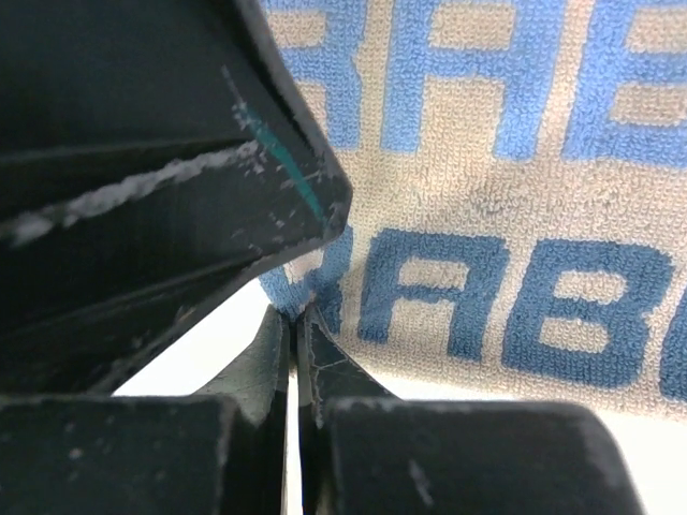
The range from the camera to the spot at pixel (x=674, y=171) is 107 millimeters.
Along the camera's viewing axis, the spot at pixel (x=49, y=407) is 32 millimeters out.
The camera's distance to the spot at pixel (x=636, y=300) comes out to 122 millimeters.
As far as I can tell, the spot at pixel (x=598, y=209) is 114 millimeters from the camera.
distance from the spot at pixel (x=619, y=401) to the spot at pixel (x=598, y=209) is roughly 54 millimeters
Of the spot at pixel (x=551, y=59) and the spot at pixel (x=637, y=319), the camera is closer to the spot at pixel (x=551, y=59).
